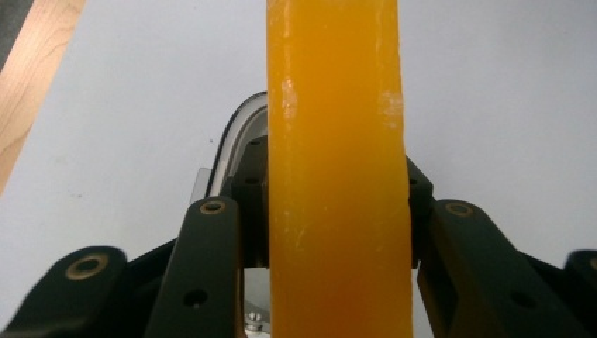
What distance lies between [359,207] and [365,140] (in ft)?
0.054

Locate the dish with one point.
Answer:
[235,138]

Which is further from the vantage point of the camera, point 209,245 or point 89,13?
point 89,13

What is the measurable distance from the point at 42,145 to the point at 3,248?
2.99 inches

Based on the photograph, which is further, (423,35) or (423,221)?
(423,35)

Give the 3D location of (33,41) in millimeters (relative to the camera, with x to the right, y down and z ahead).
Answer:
(-224, -108, 256)

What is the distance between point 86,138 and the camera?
222mm

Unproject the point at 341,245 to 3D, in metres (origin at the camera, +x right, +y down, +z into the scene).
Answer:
(0.010, 0.018, 0.073)

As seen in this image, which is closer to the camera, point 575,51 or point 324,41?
point 324,41

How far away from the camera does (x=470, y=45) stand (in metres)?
0.220

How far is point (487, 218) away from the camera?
0.238 ft

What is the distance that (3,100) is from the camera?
9.84 inches

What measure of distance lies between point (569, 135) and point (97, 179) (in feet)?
1.090

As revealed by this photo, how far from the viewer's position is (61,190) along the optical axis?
218 millimetres

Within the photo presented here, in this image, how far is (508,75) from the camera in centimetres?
21.6

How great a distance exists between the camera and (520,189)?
0.206 meters

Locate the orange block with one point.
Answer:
(337, 169)

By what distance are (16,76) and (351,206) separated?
317mm

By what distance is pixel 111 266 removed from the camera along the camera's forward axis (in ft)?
0.194
